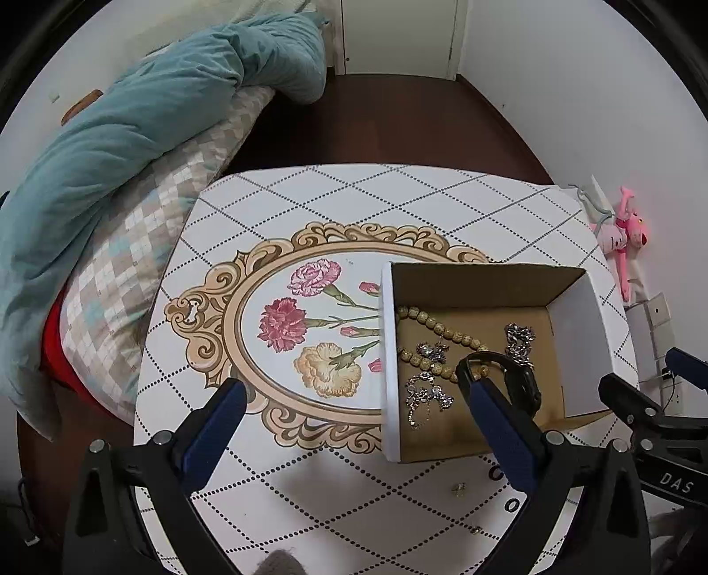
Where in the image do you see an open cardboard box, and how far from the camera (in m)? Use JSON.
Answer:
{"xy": [575, 336], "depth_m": 0.182}

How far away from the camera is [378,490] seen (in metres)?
0.17

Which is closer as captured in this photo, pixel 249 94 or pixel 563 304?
pixel 563 304

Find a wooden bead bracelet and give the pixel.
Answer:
(436,330)

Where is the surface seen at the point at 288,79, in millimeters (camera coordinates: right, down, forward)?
(-198, -647, 580)

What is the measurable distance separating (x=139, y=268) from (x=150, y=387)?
15.0cm

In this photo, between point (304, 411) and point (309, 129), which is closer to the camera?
point (304, 411)

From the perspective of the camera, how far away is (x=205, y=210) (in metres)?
0.30

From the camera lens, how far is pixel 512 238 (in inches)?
10.56

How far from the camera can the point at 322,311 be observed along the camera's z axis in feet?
0.77

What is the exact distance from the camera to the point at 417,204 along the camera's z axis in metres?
0.29

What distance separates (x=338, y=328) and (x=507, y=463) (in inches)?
6.91

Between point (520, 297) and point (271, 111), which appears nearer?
point (520, 297)

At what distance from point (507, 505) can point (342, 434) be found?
161mm

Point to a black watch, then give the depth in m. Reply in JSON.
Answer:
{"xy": [525, 381], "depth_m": 0.172}

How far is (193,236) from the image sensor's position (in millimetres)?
278

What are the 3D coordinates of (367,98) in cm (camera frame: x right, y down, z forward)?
(6.3, -120.2, 128.8)

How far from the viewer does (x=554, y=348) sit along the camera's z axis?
0.690ft

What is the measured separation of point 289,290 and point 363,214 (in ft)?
0.38

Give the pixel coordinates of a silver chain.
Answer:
(520,339)

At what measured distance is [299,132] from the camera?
3.625 feet

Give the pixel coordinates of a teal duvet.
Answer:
[133, 133]
